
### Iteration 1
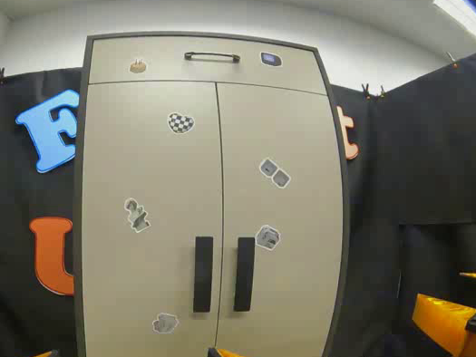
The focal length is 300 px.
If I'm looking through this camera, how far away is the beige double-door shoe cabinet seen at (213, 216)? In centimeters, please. 49.5 cm
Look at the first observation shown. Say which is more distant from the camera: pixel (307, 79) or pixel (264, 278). pixel (307, 79)

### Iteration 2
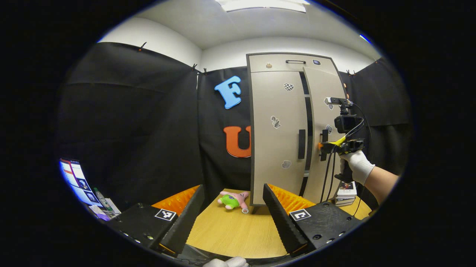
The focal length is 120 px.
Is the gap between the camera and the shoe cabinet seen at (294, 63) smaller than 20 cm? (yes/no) no
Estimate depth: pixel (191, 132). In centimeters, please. 94.4 cm
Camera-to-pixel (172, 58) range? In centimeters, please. 66.1 cm
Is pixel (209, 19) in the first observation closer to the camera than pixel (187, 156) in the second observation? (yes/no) no

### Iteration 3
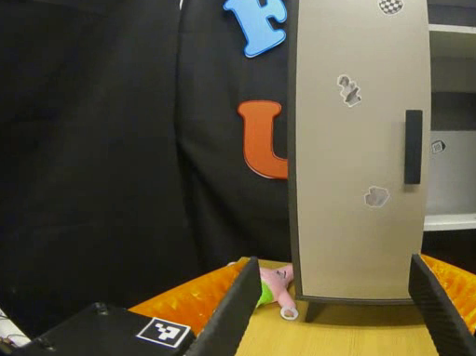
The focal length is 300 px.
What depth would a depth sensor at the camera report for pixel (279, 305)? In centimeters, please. 83.2 cm
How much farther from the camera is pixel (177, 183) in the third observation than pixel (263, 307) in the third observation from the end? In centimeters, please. 62.8 cm
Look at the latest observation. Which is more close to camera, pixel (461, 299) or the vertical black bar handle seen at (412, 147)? pixel (461, 299)

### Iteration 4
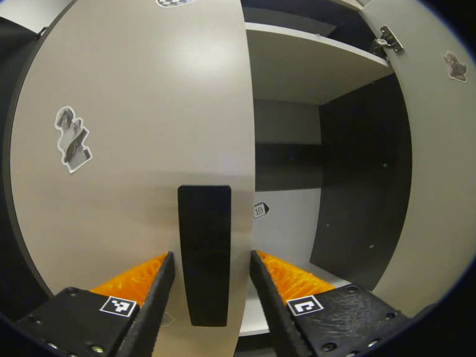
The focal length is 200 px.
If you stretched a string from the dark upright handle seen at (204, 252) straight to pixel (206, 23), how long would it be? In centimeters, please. 23.2 cm
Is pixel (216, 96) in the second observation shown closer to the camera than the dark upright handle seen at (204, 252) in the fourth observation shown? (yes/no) no
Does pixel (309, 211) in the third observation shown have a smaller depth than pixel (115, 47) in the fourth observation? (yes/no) no
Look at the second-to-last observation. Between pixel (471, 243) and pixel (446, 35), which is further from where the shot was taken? pixel (471, 243)
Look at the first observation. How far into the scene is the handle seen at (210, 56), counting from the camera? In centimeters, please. 56.6 cm
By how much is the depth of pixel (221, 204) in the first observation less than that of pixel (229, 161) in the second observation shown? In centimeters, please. 53.5 cm
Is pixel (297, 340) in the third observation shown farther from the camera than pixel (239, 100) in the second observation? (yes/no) no
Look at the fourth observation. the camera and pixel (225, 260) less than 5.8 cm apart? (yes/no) no
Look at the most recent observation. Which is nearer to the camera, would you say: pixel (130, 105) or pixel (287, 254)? pixel (130, 105)
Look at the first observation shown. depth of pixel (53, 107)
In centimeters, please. 88.3 cm
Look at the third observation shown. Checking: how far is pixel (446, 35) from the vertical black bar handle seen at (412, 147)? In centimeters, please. 26.2 cm
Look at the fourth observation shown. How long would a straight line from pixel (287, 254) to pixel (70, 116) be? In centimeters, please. 51.4 cm
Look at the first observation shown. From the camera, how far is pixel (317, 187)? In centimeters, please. 55.8 cm
